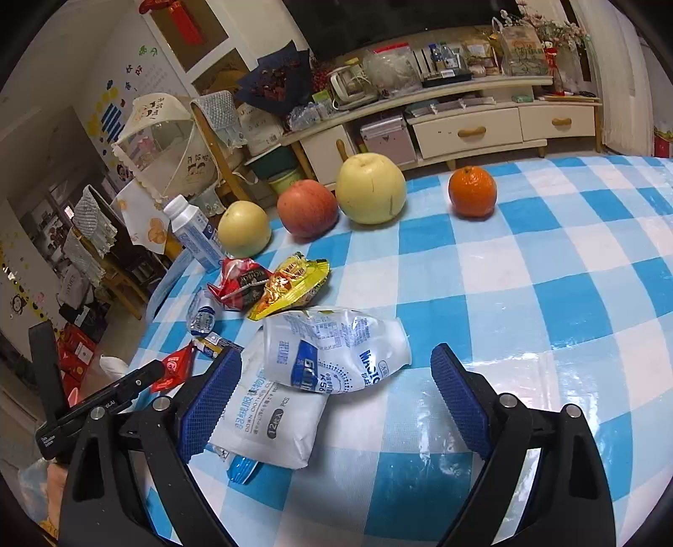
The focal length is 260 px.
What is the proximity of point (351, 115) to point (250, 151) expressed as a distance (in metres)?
0.688

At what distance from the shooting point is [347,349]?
0.151m

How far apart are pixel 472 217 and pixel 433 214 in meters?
0.045

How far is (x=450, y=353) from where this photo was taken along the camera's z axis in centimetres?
10.0

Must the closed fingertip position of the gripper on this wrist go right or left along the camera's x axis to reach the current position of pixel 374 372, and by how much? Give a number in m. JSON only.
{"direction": "right", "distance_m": 0.020}

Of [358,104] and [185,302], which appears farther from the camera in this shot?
[358,104]

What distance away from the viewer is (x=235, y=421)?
13.5 cm

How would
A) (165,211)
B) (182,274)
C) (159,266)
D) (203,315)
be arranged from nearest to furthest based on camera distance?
(203,315), (165,211), (182,274), (159,266)

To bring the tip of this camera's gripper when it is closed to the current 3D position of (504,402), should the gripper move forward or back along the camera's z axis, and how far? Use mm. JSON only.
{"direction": "back", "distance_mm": 64}

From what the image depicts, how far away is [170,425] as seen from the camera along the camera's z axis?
2.38 inches

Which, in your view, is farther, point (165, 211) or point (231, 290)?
point (165, 211)

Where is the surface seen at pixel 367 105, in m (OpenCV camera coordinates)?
(0.135, -0.806, 1.012)

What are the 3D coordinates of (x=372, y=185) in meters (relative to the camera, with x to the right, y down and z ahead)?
(0.034, -0.094, 0.248)

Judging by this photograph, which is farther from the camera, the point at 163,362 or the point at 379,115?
the point at 379,115

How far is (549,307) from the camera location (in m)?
0.138

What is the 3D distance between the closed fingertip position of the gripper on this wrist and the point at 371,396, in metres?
0.056

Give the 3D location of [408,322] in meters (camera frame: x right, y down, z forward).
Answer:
(0.052, 0.033, 0.188)

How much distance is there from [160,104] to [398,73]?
115.8cm

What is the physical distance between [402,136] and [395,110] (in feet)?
0.508

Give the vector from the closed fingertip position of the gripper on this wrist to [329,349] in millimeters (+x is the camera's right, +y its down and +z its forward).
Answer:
(-6, 6, 21)

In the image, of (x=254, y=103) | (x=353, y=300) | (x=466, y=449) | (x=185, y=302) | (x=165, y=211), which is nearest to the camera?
(x=466, y=449)

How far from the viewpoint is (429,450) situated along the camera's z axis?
0.390 feet

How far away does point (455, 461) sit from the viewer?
0.107 metres

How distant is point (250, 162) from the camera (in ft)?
4.505

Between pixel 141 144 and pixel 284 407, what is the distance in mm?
1804

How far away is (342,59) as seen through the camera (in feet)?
3.417

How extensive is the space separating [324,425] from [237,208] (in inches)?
11.86
